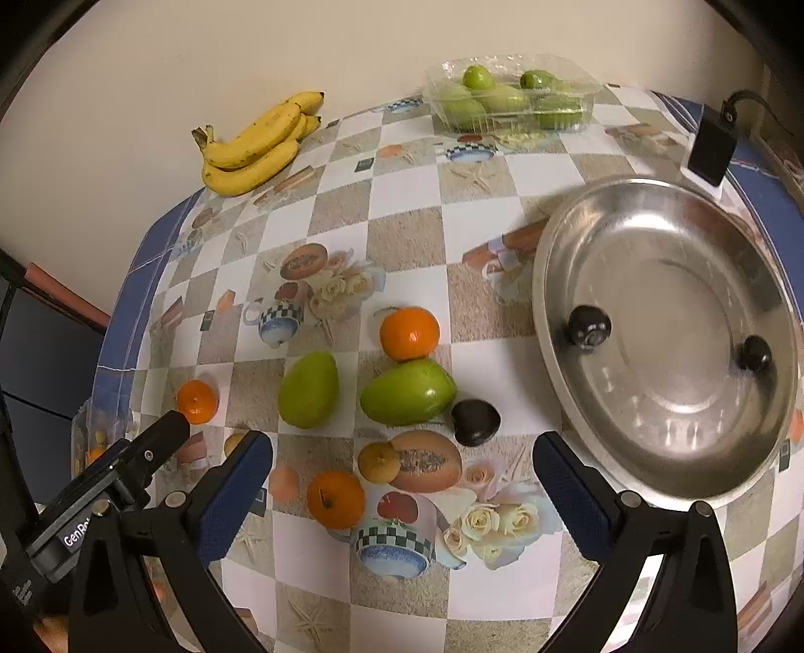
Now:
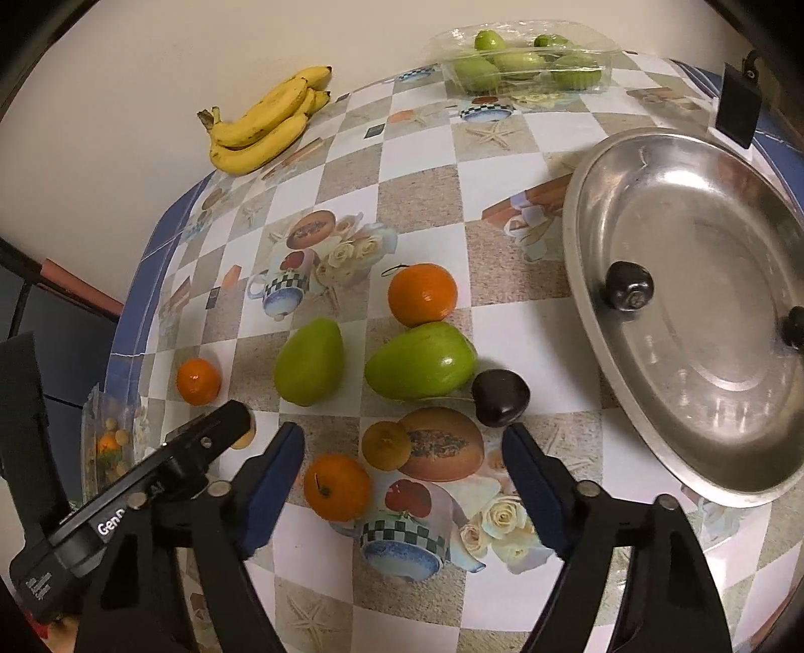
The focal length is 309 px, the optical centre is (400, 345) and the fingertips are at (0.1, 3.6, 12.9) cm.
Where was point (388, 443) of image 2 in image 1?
[381, 461]
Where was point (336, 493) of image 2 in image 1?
[337, 505]
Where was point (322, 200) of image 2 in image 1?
[314, 233]
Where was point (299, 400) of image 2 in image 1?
[300, 422]
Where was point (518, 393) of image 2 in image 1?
[490, 418]
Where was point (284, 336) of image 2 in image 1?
[280, 363]
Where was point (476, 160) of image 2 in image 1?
[459, 203]
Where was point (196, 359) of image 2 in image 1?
[193, 380]
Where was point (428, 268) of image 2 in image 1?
[415, 311]
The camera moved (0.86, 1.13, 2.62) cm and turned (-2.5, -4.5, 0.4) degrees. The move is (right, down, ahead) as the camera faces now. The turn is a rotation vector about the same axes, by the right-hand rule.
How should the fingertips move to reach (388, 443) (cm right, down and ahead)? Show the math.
Match in image 1: (381, 461)
Lens distortion: small
Without the rotation = (381, 461) rotated by (2.5, 4.5, -0.4) degrees = (406, 446)
Parallax in x = 406 - 388 = 18 px
Pixels from centre = 406 - 400 = 6 px
Depth = (focal length × move right - pixels from centre × move ahead) / parallax = (309 × 0.86 - 6 × 2.62) / 18 = (265.74 - 15.72) / 18 = 250.02 / 18 = 13.9 cm
Right of the camera = (x - centre x) × depth / focal length = (388 - 400) × 13.9 / 309 = -0.5 cm
Down from the camera = (y - centre y) × depth / focal length = (443 - 345) × 13.9 / 309 = 4.4 cm
Offset = (right, down, depth) - fingertips = (-0.5, 4.4, 13.9) - (0.1, 3.6, 12.9) = (-0.6, 0.8, 1.0) cm
If I closed now, would that point be between the fingertips? maybe
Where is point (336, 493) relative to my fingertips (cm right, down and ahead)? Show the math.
Match in image 1: (337, 505)
Lens distortion: significant, but it mostly cancels in the depth
Without the rotation = (337, 505) rotated by (2.5, 4.5, -0.4) degrees = (364, 487)
Parallax in x = 364 - 336 = 28 px
Pixels from centre = 364 - 400 = -36 px
Depth = (focal length × move right - pixels from centre × move ahead) / parallax = (309 × 0.86 - (-36) × 2.62) / 28 = (265.74 - (-94.32)) / 28 = 360.06 / 28 = 12.9 cm
Right of the camera ≈ -3.0 cm
Down from the camera ≈ 6.8 cm
Offset = (right, down, depth) - fingertips = (-3.0, 6.8, 12.9) - (0.1, 3.6, 12.9) = (-3.1, 3.2, 0.0) cm
If I closed now, would that point be between the fingertips? no
